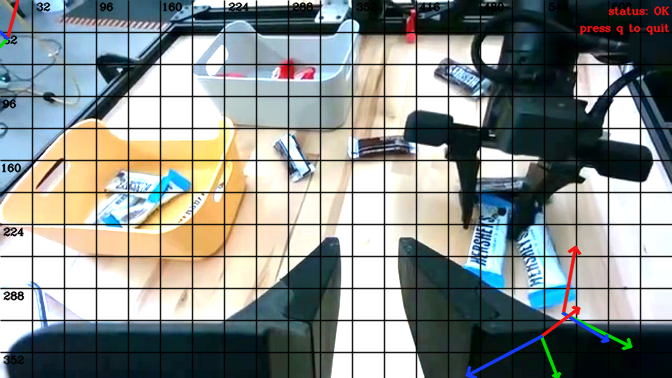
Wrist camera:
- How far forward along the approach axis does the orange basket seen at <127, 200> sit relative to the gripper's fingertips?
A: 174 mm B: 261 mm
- B
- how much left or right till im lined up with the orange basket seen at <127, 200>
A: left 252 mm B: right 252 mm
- A
